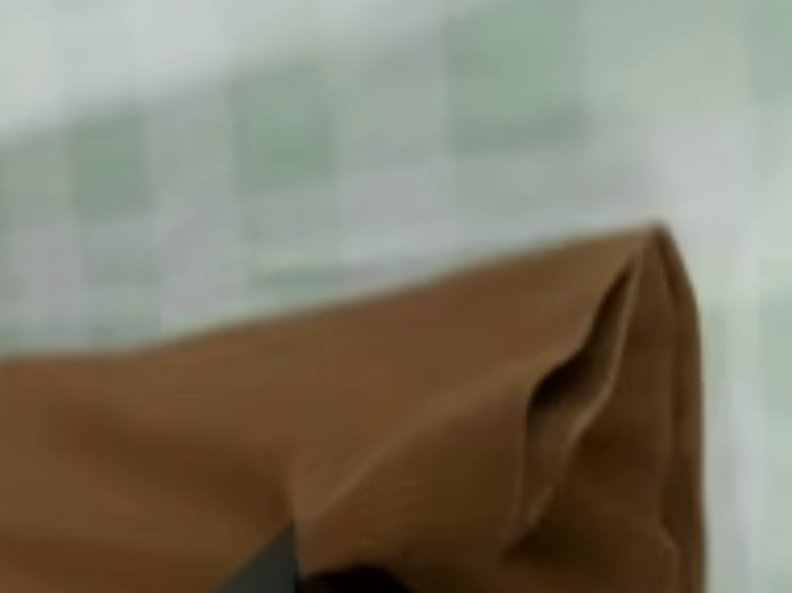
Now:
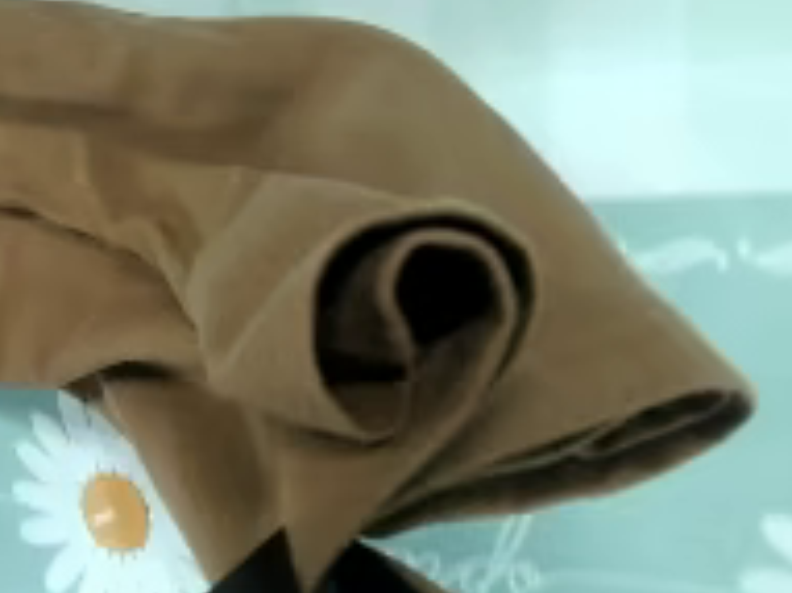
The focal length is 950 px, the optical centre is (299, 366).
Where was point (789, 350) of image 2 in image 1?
out of view
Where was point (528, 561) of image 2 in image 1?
out of view
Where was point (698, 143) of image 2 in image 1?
out of view
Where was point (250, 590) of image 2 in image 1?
on the gripper
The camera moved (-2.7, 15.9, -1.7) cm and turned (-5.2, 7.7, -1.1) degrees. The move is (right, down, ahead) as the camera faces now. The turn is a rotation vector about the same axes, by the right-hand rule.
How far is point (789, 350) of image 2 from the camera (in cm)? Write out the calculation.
In image 1: out of view, so can't triangulate
Estimated depth ≈ 29.1 cm
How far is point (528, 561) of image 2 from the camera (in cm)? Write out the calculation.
In image 1: out of view, so can't triangulate
Estimated depth ≈ 34.9 cm
